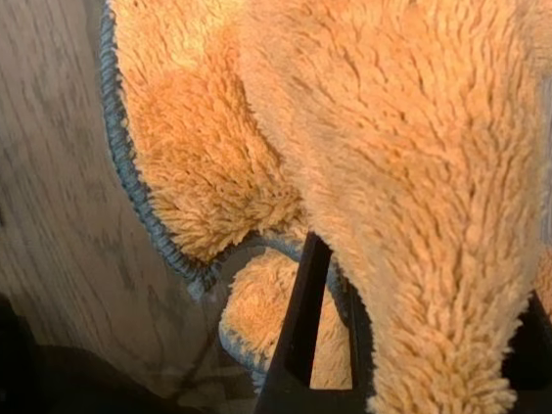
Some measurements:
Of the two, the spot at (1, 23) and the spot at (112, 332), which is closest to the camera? The spot at (1, 23).
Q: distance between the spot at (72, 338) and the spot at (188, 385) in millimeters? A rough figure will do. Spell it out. One hundred nine millimetres.
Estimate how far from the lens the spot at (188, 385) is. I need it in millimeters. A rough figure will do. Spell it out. Five hundred seventy millimetres.
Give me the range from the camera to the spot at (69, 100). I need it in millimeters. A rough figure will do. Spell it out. Four hundred seventy-eight millimetres.
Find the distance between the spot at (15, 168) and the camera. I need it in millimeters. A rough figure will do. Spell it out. Five hundred seven millimetres.
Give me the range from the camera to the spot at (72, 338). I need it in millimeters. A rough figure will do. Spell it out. Five hundred sixty-eight millimetres.
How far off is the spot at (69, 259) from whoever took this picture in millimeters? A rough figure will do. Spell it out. Five hundred thirty-five millimetres.
